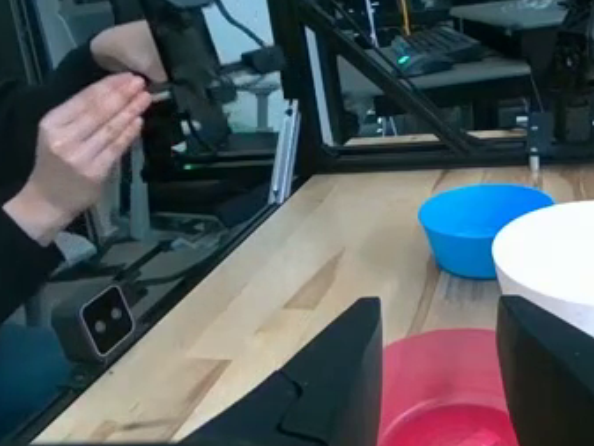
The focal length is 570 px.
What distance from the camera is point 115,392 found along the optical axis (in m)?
0.42

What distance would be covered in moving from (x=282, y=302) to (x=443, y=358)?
7.66 inches

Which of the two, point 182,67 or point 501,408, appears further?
point 182,67

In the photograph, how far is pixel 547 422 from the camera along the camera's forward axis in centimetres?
7.7

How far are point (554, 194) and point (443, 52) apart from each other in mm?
651

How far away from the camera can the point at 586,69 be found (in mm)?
626

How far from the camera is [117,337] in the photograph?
1.504ft

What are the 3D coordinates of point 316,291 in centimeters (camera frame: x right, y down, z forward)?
(1.9, 6.0, 50.7)

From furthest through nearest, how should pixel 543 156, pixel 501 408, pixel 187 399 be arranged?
pixel 543 156
pixel 187 399
pixel 501 408

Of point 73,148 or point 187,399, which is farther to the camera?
point 73,148

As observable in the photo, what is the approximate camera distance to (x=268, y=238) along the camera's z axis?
0.64m

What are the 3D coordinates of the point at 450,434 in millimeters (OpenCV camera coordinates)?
(86, 118, 312)

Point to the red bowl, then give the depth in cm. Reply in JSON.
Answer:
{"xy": [453, 441], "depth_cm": 30.8}

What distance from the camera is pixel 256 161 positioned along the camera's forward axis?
89.7 cm

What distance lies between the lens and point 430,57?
1.12 meters

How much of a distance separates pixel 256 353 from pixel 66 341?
0.14m

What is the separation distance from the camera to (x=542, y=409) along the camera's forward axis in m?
0.08

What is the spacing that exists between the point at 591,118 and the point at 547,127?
0.07 metres
